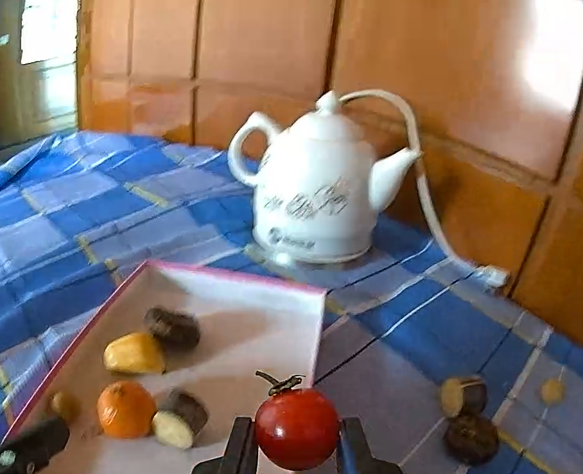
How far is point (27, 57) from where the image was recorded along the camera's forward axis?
10.468 feet

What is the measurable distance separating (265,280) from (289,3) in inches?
20.48

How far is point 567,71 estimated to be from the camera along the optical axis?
1.168ft

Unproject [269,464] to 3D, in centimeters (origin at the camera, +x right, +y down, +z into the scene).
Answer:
(-1.5, 14.7, 22.7)

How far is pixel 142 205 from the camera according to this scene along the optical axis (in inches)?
23.22

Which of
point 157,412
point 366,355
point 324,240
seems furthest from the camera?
point 324,240

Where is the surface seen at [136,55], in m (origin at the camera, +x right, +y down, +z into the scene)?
(-0.444, -0.556, 1.018)

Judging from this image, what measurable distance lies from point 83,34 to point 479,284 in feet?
9.114

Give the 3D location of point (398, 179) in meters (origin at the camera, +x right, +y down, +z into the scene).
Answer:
(0.118, -0.068, 0.431)

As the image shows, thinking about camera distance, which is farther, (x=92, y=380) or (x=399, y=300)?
(x=399, y=300)

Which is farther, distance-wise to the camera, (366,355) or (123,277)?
(123,277)

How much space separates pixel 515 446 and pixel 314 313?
223 mm

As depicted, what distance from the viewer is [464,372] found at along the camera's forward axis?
331 mm

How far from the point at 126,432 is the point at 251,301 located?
187 mm

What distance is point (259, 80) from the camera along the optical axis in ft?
2.361

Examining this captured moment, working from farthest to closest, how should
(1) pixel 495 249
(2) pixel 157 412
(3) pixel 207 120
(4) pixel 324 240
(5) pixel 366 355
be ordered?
1. (3) pixel 207 120
2. (1) pixel 495 249
3. (4) pixel 324 240
4. (5) pixel 366 355
5. (2) pixel 157 412

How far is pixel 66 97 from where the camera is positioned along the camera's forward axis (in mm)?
3709

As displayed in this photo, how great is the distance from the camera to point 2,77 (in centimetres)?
306.6

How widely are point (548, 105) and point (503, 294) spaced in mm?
262

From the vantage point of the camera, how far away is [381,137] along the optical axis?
57.6 cm

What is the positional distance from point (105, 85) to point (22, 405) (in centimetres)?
127.0

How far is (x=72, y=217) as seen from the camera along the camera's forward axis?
553 millimetres

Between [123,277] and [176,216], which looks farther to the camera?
[176,216]
